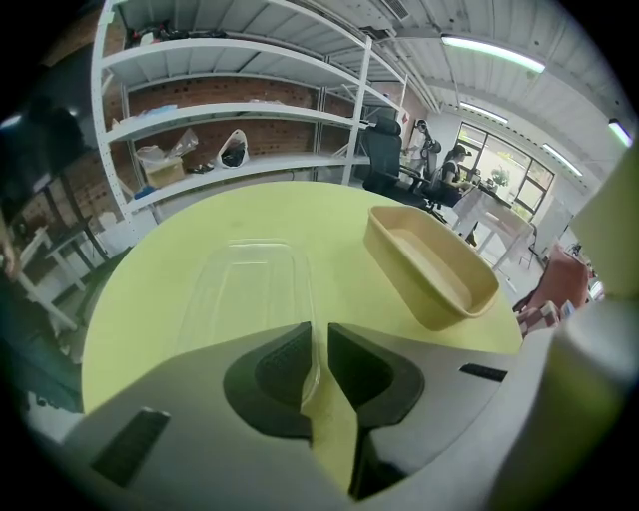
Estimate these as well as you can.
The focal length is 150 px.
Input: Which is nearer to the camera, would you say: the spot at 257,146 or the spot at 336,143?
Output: The spot at 257,146.
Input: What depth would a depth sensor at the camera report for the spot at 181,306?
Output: Its depth is about 0.11 meters.
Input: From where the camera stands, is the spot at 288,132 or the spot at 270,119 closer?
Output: Looks like the spot at 270,119.
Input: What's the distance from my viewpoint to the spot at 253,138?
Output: It's 1.30 meters away.
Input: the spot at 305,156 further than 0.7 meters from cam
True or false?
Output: true
